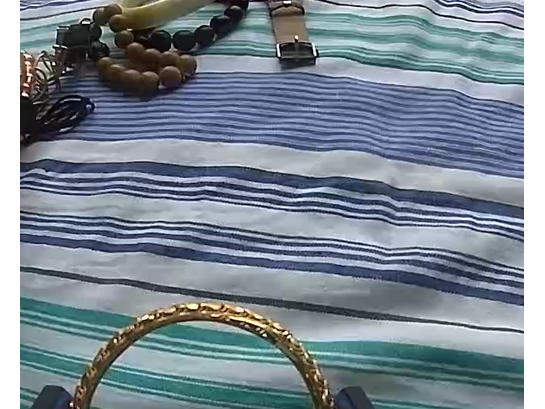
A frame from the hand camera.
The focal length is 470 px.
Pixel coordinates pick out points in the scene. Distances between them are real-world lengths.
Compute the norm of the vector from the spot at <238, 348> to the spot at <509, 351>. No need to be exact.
Roughly 10 centimeters
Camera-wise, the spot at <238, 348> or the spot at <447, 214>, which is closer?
The spot at <238, 348>
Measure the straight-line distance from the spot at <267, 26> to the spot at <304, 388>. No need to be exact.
Roughly 20 centimeters
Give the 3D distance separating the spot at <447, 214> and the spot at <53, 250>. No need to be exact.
Roughly 17 centimeters
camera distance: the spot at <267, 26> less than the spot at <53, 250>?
No
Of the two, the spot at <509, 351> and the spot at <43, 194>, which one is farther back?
The spot at <43, 194>
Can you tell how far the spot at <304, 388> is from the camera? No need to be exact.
Roughly 14 centimeters
